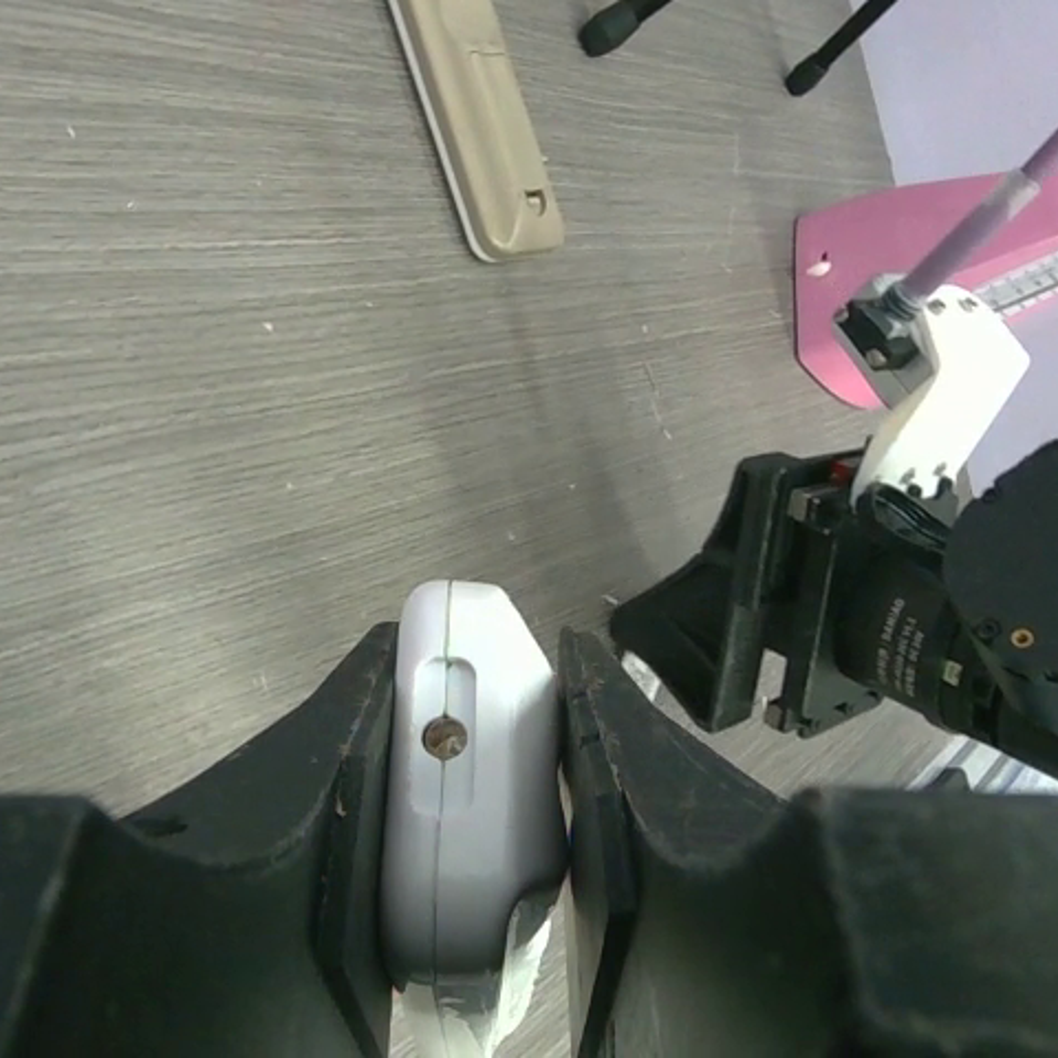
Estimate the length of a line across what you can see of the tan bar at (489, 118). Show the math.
Actual span ~ 4.0 cm
Edge pixels: (431, 138), (525, 106)
Apparent span = sqrt((525 - 431)**2 + (138 - 106)**2) = 99 px
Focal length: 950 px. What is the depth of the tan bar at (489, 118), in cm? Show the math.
Distance from the camera = focal length * actual span / apparent span = 950 * 4.0 / 99 = 38.4 cm
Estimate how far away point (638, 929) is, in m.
0.06
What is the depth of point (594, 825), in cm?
8.2
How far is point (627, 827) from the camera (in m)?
0.07
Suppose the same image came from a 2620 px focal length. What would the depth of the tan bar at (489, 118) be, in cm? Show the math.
Distance from the camera = focal length * actual span / apparent span = 2620 * 4.0 / 99 = 105.9 cm
